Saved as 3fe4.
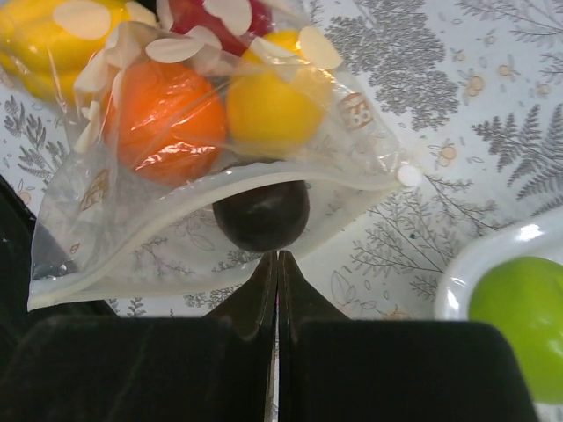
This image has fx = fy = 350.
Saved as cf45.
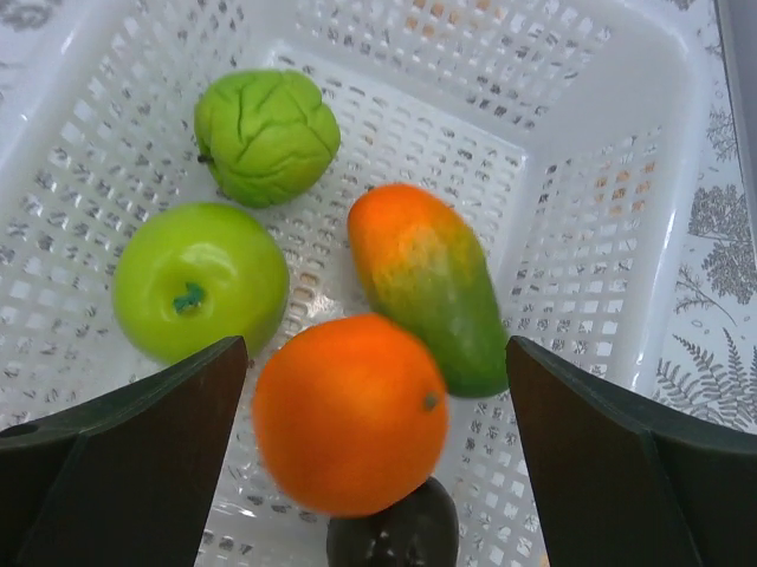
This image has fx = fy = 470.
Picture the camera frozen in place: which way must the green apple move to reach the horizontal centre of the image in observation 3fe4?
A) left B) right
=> A)
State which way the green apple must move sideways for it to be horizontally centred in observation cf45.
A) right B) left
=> A)
